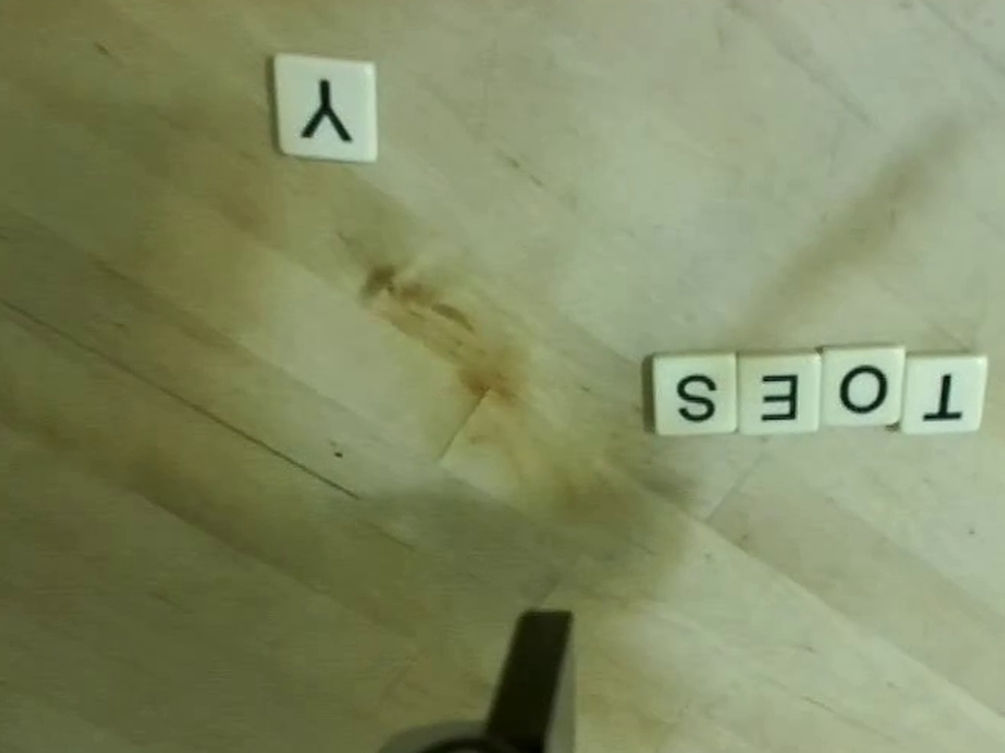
Q1. From this vantage point, how far off is the small pale tile near 324,88? [mm]
A1. Approximately 218 millimetres.

Q2. How wide is the small pale tile near 324,88 where the fingers would close on it? [mm]
A2. My estimate is 19 millimetres.

